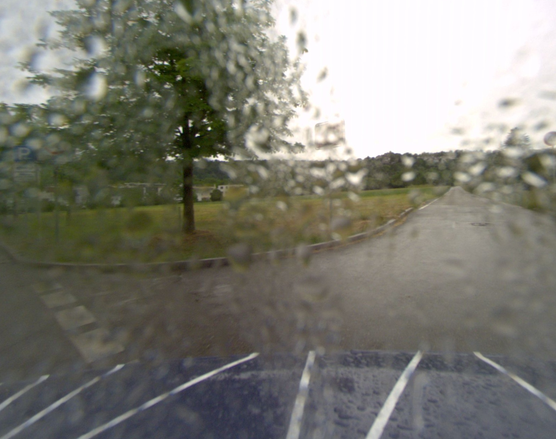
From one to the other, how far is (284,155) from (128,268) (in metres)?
4.06

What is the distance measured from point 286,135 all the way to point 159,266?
467 centimetres

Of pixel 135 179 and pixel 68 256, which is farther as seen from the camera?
pixel 68 256

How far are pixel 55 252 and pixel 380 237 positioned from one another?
327 inches

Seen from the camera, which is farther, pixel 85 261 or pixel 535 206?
pixel 535 206

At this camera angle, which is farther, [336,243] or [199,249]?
[199,249]

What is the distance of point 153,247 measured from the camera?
335 inches

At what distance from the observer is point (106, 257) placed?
810 cm

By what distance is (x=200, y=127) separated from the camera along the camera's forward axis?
9.37 metres

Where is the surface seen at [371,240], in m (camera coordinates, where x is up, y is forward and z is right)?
(-0.47, 7.27, 2.18)

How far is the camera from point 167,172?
33.8ft

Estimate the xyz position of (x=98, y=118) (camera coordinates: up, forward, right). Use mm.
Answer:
(1893, 6206, -3282)

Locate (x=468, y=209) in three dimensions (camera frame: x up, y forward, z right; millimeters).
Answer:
(363, 11876, 7547)

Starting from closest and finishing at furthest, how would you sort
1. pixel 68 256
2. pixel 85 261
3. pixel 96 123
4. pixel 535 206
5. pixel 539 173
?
pixel 96 123 < pixel 85 261 < pixel 68 256 < pixel 535 206 < pixel 539 173

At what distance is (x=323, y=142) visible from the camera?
7.81 meters

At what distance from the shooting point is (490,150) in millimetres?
67848

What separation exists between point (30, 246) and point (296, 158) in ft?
27.0

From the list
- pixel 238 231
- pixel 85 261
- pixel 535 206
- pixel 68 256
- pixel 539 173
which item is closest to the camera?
pixel 85 261

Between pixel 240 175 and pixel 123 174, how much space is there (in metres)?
3.40

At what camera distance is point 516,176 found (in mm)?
62875

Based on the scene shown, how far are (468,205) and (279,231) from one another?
31.8 ft

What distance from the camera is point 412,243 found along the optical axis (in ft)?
21.9

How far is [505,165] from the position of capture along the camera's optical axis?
66771 mm
